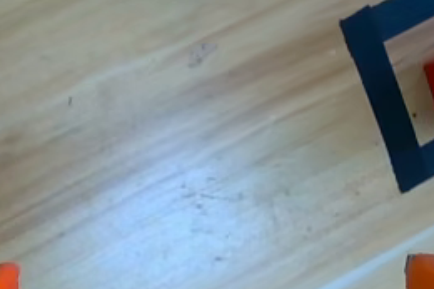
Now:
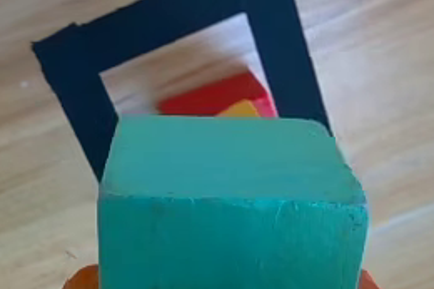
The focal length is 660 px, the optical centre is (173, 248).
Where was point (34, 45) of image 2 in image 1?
[341, 22]
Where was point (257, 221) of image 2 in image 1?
out of view
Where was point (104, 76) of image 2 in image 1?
[386, 44]
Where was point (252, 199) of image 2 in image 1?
out of view
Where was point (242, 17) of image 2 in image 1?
out of view
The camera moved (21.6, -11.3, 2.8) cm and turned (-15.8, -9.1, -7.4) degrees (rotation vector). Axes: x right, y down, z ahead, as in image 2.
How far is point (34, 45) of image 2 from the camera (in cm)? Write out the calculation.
Match in image 1: (341, 22)
Lens distortion: small
With the camera's turn undone = (341, 22) rotated by (15.8, 9.1, 7.4) degrees = (543, -195)
Disparity in x = 543 − 34 = 509 px
Pixels from centre = 543 − 173 = 370 px
Depth = (focal length × move right − pixels from centre × move ahead) / disparity = (660 × 21.6 − 370 × 2.8) / 509 = (14256 − 1036) / 509 = 13220 / 509 = 26.0 cm
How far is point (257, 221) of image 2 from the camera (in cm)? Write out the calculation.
Match in image 1: out of view, so can't triangulate
Estimated depth ≈ 9.7 cm
